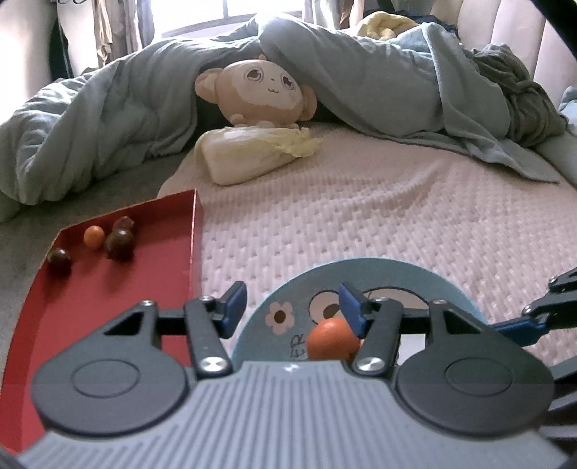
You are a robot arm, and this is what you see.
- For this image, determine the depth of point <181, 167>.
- About 0.450 m
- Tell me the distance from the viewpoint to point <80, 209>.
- About 0.379 m
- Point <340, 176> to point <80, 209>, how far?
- About 0.461 m
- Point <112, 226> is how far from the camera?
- About 0.309 m
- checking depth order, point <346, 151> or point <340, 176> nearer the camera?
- Point <340, 176>
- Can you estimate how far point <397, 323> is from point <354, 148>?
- About 0.422 m
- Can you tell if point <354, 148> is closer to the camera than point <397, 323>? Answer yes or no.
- No
